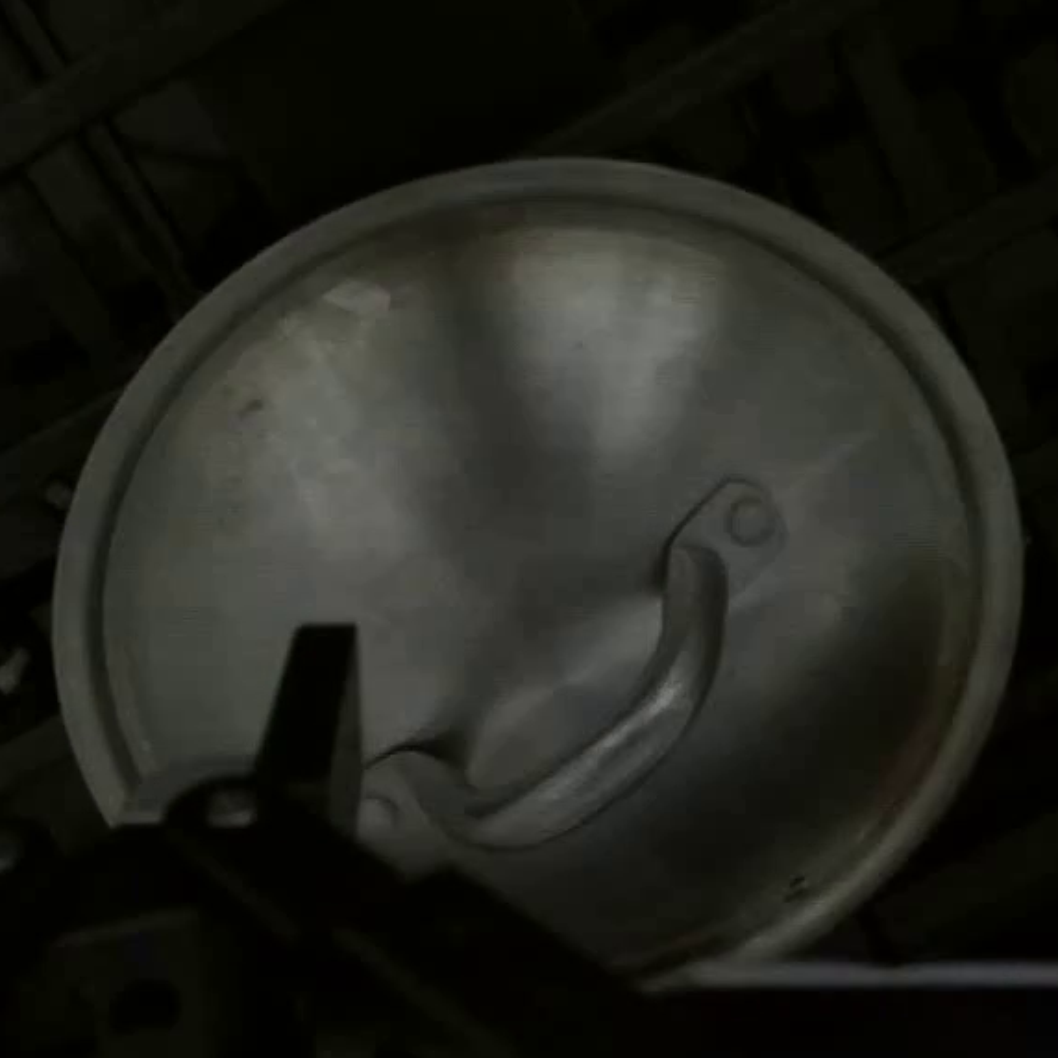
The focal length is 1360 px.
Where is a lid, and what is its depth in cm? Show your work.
Pixel: (559, 426)
Opposite edges: (113, 415), (1005, 669)
Apparent size = √((1005 - 113)² + (669 - 415)²) = 927 px
Real size ≈ 18.7 cm
Depth = focal length × real size / apparent size = 1360 × 18.7 / 927 = 27.4 cm
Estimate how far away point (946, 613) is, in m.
0.29
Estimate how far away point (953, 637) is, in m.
0.29
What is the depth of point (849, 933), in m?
0.32
